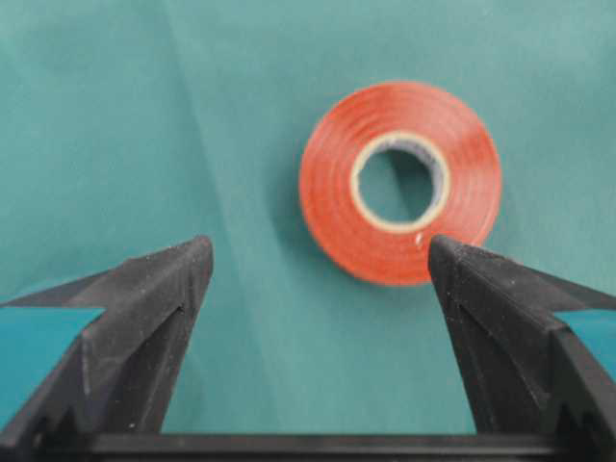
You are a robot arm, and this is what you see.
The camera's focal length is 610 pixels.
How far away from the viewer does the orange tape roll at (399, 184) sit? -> 244 millimeters
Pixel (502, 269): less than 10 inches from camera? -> yes
